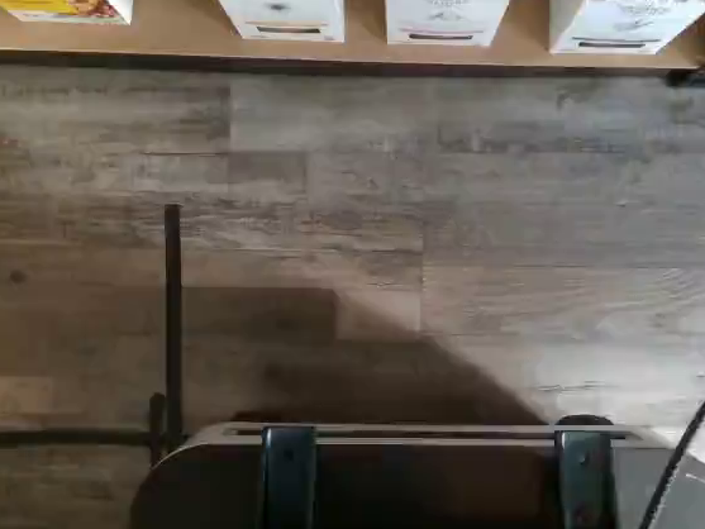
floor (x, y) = (374, 371)
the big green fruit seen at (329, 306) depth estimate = not in the image
